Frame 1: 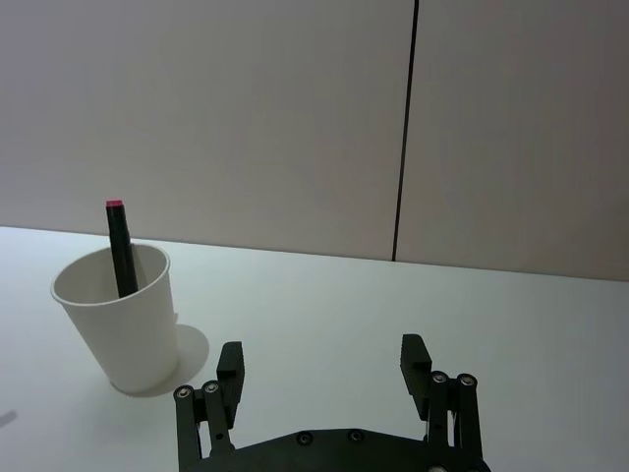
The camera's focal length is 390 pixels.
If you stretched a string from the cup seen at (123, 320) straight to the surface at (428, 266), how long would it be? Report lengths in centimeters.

36.7 centimetres

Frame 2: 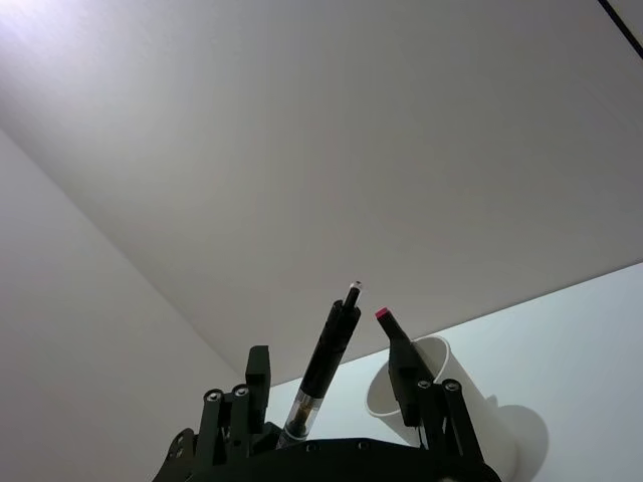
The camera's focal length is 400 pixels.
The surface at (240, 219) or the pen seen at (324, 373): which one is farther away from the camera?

the surface at (240, 219)

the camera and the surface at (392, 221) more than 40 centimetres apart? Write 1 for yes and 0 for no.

1

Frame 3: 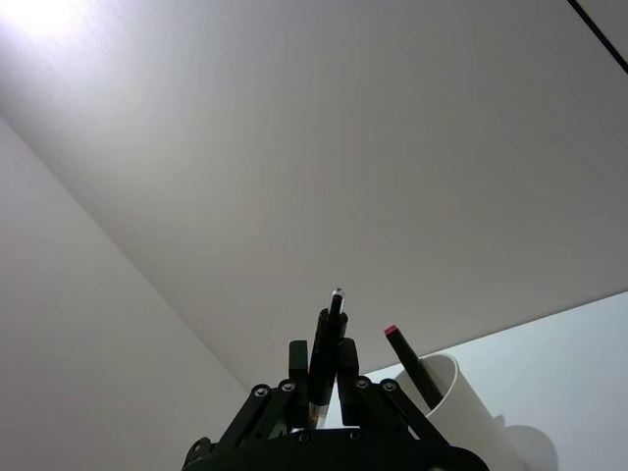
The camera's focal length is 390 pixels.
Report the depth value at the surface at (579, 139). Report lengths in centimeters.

37.3 centimetres

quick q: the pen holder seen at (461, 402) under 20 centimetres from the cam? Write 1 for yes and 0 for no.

0

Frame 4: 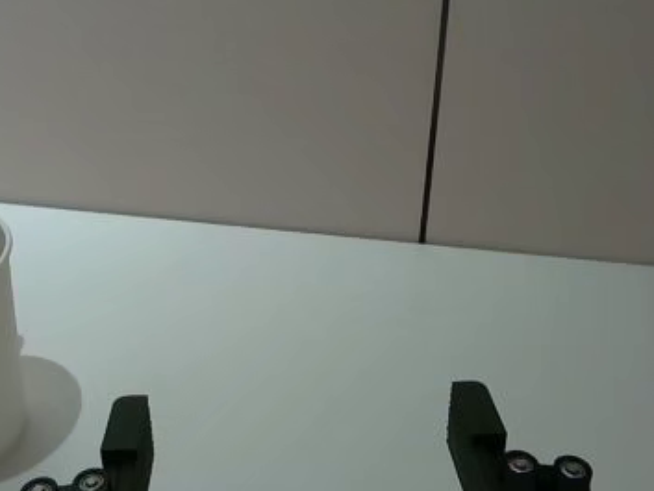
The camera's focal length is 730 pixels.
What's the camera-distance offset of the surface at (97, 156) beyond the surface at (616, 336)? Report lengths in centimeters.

8.4 centimetres

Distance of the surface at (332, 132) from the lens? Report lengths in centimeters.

49.9 centimetres

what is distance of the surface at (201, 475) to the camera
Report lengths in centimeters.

36.8 centimetres

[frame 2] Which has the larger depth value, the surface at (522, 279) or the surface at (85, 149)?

the surface at (85, 149)

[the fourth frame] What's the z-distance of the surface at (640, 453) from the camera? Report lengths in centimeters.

38.9 centimetres

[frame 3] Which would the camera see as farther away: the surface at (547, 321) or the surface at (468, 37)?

the surface at (547, 321)

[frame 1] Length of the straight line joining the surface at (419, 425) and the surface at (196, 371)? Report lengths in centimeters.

20.8 centimetres

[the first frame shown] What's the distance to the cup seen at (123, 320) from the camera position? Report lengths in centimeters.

29.3 centimetres

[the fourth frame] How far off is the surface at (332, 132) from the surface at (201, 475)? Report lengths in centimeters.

24.2 centimetres

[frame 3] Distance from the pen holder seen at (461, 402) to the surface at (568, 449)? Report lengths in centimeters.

11.6 centimetres

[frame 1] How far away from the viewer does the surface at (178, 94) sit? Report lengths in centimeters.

46.8 centimetres

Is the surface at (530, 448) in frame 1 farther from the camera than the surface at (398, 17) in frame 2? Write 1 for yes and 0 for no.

0

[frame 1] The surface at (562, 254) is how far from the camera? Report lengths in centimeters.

46.1 centimetres

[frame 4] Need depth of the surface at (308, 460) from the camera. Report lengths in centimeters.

37.8 centimetres

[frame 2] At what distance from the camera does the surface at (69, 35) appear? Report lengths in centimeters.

63.3 centimetres

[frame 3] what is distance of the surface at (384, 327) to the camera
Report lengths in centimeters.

64.4 centimetres

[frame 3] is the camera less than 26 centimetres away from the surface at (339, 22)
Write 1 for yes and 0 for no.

0

